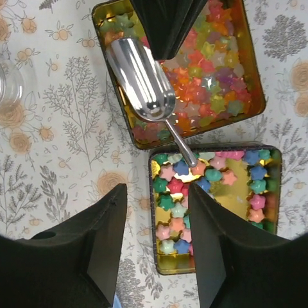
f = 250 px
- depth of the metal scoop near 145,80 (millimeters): 288
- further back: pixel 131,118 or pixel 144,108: pixel 131,118
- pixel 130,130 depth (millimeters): 301
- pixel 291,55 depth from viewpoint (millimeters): 343
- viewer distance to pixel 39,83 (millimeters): 339
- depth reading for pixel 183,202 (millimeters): 360
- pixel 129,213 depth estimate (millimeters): 378
